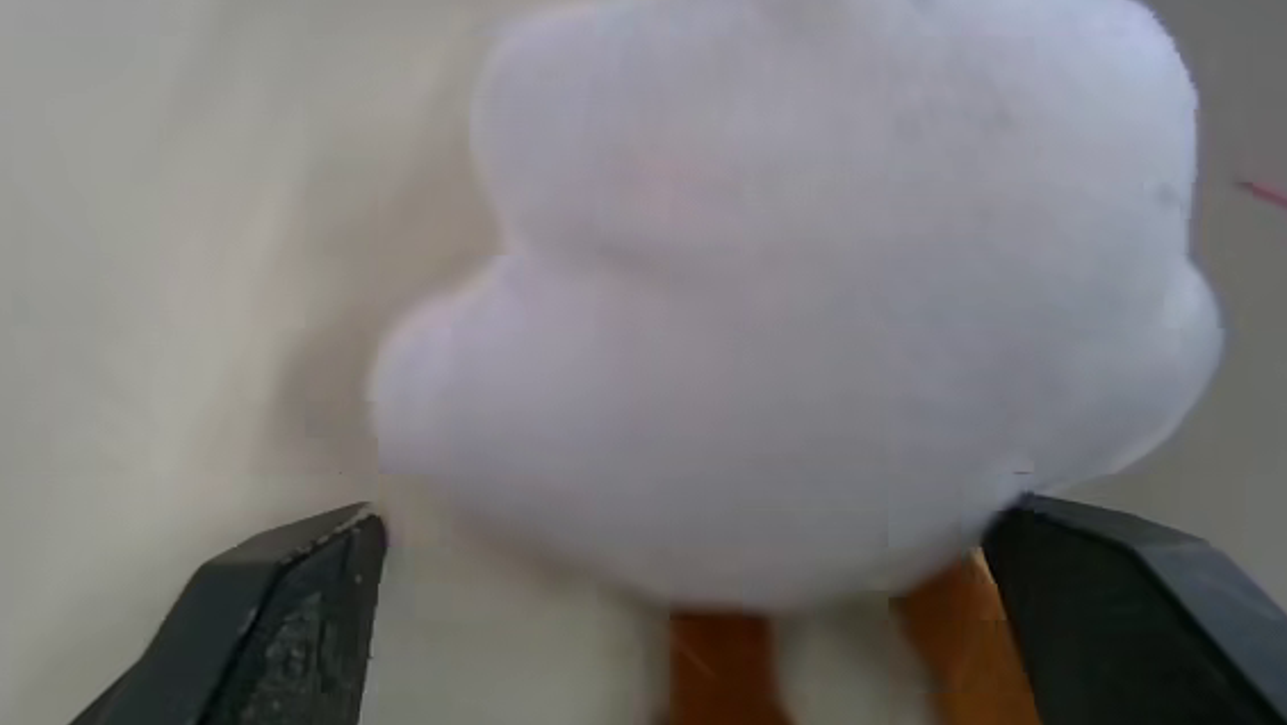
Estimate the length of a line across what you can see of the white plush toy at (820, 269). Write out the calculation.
Actual size ≈ 8.1 cm
Endpoints: (472, 135), (1186, 411)
Apparent size = √((1186 − 472)² + (411 − 135)²) = 765 px
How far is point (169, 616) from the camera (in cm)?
6.9
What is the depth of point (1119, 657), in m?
0.075
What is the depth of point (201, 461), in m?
0.118
